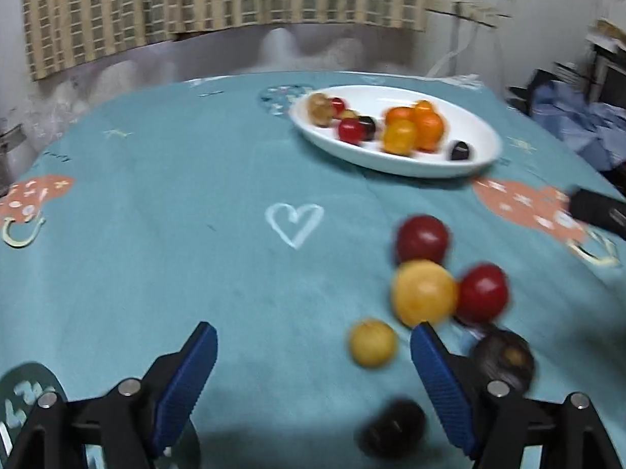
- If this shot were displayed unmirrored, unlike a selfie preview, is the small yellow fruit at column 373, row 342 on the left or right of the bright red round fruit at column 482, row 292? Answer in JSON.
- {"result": "left"}
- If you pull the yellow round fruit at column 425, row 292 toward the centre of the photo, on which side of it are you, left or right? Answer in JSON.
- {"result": "left"}
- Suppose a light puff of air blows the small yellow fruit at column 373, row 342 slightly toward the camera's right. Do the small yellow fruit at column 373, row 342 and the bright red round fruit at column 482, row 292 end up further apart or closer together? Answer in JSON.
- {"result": "closer together"}
